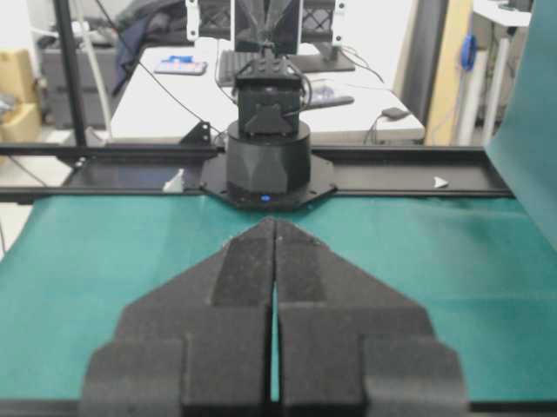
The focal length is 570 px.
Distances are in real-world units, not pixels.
The vector from point (317,369) to point (165,61) has a length of 58 in.
Of the pair point (19,259) and point (165,61), the one farther out is point (165,61).
For point (325,122) versus point (394,394), closer to the camera is point (394,394).
In terms of distance to the camera, between point (218,267) and point (520,119) the larger belongs to point (520,119).
